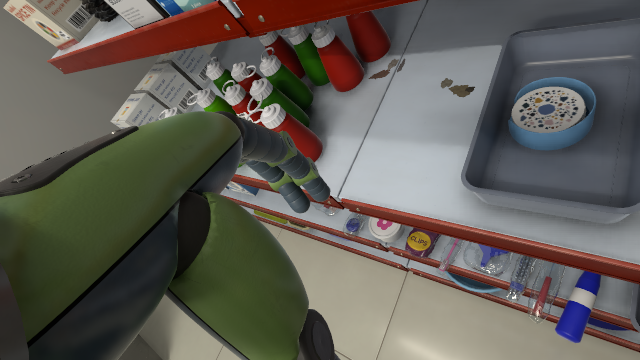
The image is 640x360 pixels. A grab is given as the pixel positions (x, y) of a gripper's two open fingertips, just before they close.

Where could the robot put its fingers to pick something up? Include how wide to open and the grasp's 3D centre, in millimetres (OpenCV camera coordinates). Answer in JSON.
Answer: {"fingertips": [[313, 53], [340, 26]], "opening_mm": 81, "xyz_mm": [15, -294, 688]}

